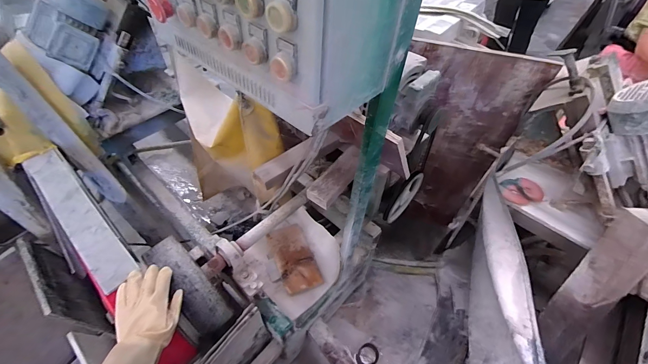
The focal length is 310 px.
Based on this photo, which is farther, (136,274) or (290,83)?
(136,274)

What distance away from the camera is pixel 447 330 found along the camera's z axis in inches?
49.78

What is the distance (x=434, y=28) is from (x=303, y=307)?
121.0 cm

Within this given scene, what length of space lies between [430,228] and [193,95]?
1226 mm

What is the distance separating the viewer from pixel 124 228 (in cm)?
133.1

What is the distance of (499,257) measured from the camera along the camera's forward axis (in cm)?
84.9

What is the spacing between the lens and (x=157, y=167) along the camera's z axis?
1657 millimetres

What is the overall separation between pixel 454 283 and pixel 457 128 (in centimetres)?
66.1

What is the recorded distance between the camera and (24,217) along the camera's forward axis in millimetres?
778

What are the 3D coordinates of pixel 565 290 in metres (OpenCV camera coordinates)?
(0.659, 0.296, 0.838)

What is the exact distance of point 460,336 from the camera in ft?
3.65

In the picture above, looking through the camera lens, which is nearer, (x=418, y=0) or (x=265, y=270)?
(x=418, y=0)

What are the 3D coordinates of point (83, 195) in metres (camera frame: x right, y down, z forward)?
(-0.568, 0.033, 0.727)

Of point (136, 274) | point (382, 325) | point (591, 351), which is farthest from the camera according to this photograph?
point (382, 325)

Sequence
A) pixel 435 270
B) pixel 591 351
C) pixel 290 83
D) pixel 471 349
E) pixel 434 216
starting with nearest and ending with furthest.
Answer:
pixel 290 83
pixel 591 351
pixel 471 349
pixel 435 270
pixel 434 216

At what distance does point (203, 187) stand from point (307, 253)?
1.736 feet

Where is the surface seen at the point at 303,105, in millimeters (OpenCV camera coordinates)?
(-26, -97, 390)

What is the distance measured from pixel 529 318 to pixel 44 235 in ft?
4.15

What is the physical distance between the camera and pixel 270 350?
89.5 cm

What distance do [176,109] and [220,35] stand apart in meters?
0.81

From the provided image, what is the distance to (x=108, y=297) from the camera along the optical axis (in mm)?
597

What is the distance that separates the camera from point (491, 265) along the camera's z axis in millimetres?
854
